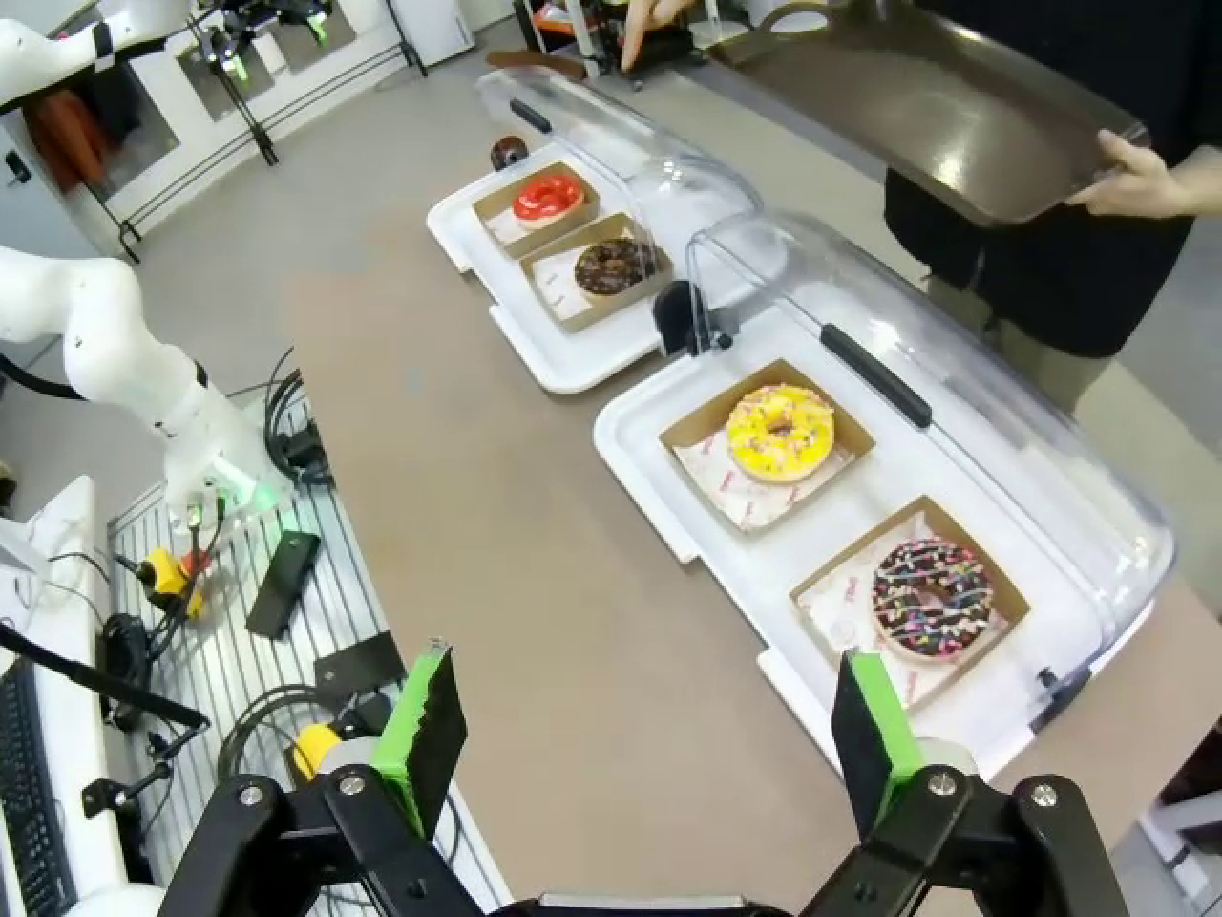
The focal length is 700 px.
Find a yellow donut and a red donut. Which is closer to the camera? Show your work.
Yellow donut: pixel (783, 428), depth ≈ 59.5 cm
Red donut: pixel (548, 195), depth ≈ 84.9 cm
Compare the depths: 59.5 < 84.9
Answer: yellow donut
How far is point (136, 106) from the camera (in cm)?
273.1
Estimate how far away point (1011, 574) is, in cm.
49.3
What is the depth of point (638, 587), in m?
0.575
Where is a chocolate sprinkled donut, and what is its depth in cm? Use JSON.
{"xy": [613, 266], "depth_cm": 75.6}
